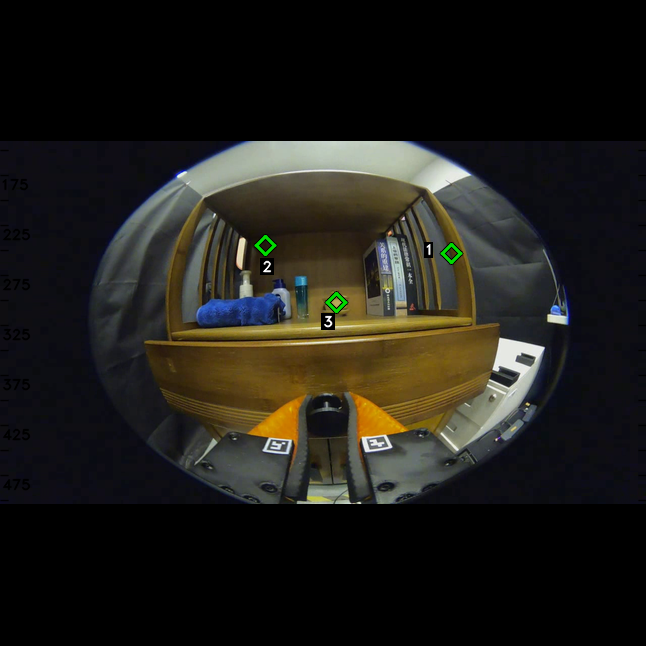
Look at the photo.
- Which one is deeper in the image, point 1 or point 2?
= point 2
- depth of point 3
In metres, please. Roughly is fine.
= 0.53
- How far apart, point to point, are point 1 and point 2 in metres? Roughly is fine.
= 0.67
